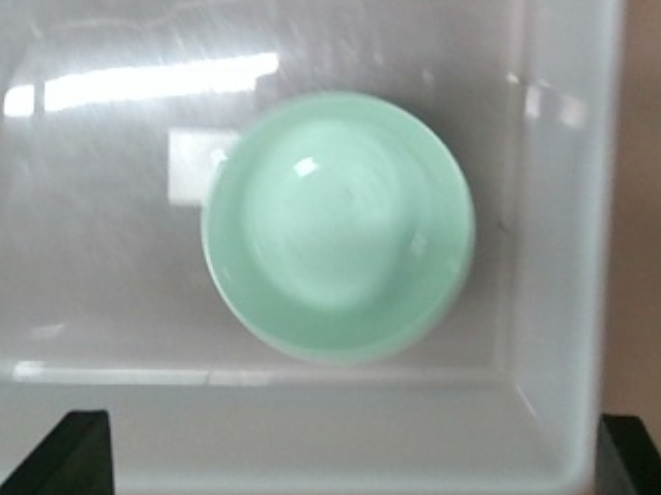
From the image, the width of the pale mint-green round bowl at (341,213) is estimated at 12.2 cm.
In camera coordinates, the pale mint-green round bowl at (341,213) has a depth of 41.4 cm.
